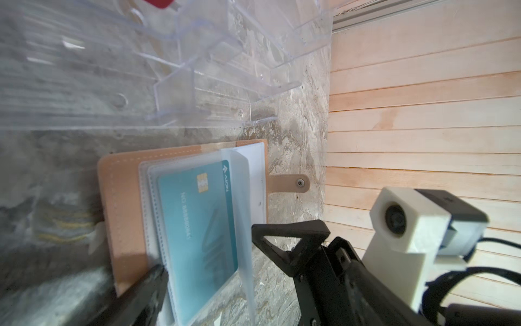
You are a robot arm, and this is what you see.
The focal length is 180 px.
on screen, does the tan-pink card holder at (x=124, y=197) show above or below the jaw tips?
The tan-pink card holder at (x=124, y=197) appears above the jaw tips in the picture.

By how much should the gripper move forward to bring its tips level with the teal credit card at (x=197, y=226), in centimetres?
About 2.3 cm, forward only.

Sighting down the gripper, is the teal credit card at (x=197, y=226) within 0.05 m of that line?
Yep.

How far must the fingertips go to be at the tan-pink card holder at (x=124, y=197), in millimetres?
I estimate 71 mm.

